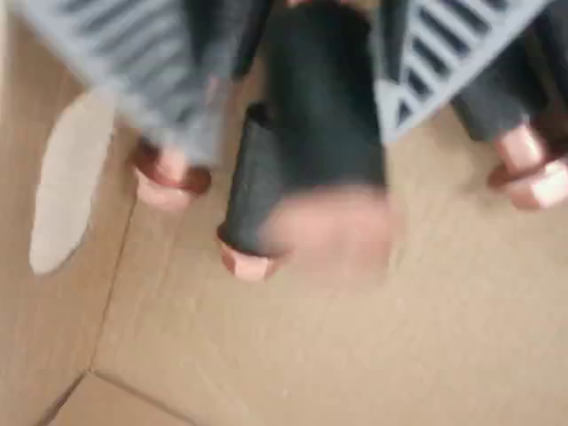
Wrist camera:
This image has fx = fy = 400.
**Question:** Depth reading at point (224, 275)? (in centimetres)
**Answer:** 15.8cm.

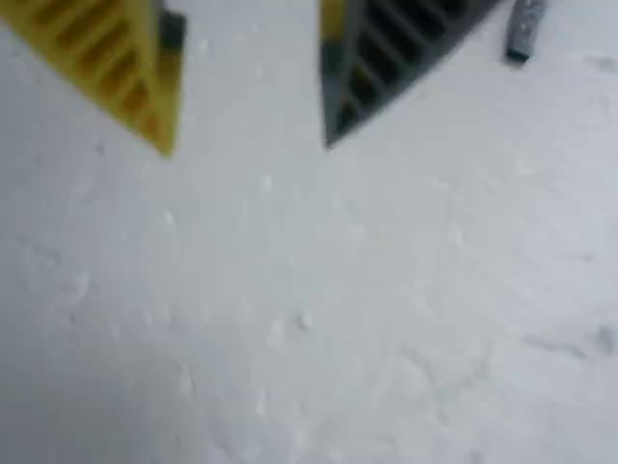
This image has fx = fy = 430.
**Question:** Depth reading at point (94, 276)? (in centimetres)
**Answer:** 21.5cm.

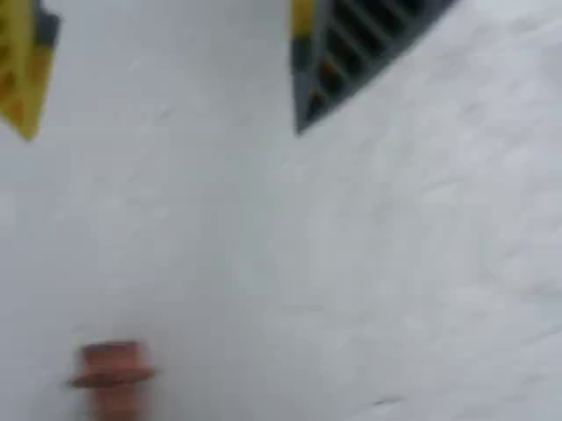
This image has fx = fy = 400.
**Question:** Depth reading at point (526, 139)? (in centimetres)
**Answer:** 22.6cm.

